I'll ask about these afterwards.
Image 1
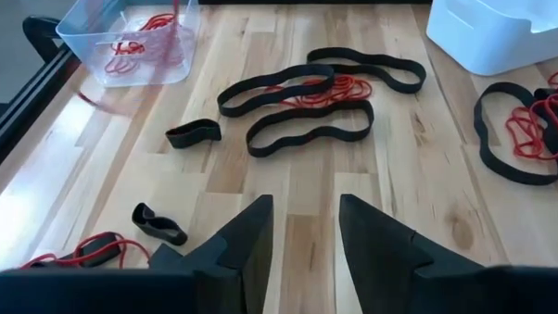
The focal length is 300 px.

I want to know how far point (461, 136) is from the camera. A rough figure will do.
About 0.32 meters.

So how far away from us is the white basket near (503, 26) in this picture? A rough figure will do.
About 0.32 meters.

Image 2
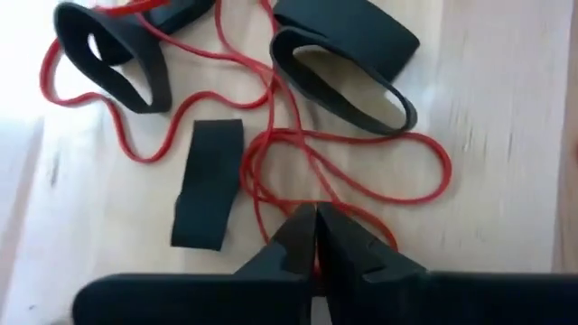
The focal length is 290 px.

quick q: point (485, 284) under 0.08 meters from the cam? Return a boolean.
True

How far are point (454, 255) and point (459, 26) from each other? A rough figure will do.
About 0.09 meters.

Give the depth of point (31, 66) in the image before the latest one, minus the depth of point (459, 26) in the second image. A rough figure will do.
1.81 meters.

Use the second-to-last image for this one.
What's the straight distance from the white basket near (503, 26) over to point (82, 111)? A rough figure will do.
About 0.50 meters.

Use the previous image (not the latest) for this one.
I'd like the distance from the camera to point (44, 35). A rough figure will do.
About 0.44 meters.

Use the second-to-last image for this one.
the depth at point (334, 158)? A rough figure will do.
About 0.31 meters.

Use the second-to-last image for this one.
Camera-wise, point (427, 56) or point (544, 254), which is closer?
Point (544, 254).

